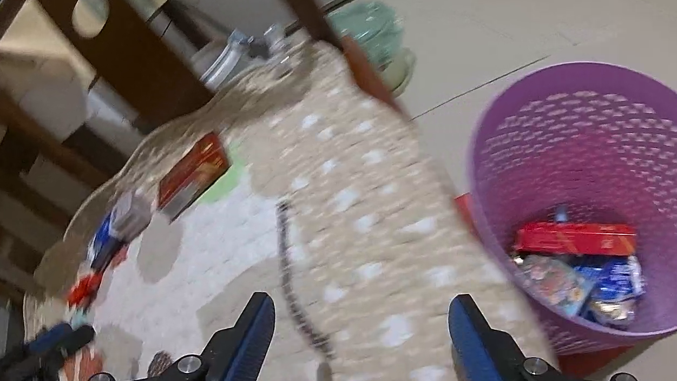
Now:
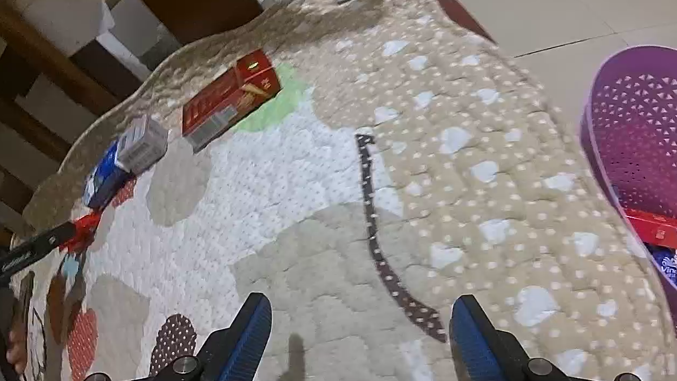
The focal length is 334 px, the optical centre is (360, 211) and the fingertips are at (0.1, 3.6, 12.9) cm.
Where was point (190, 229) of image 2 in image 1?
[169, 283]
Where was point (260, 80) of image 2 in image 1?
[213, 159]
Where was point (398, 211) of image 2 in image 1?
[304, 262]
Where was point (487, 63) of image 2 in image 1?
[375, 127]
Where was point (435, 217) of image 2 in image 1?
[329, 265]
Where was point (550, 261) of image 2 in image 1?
[411, 292]
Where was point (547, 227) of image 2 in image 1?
[411, 264]
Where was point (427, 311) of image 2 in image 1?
[322, 337]
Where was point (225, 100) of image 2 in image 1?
[189, 177]
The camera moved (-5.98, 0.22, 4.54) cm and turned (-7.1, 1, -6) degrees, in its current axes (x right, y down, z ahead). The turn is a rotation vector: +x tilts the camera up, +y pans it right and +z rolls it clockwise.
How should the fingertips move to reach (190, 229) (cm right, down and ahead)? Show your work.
In image 1: (169, 283)
Lens distortion: too large to triangulate
Depth by eye: about 21.8 cm
Right of the camera: about -12.3 cm
Down from the camera: about 1.2 cm
From the fingertips = (right, down, depth) - fingertips = (-12.3, 1.2, 21.8) - (0.1, 3.6, 12.9) = (-12.4, -2.4, 8.9) cm
Is that point where the fingertips would close? no
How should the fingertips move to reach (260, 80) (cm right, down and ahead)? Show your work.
In image 1: (213, 159)
Lens distortion: too large to triangulate
Depth by eye: about 23.5 cm
Right of the camera: about -7.8 cm
Down from the camera: about -10.2 cm
From the fingertips = (right, down, depth) - fingertips = (-7.8, -10.2, 23.5) - (0.1, 3.6, 12.9) = (-7.9, -13.8, 10.6) cm
Is that point where the fingertips would close? no
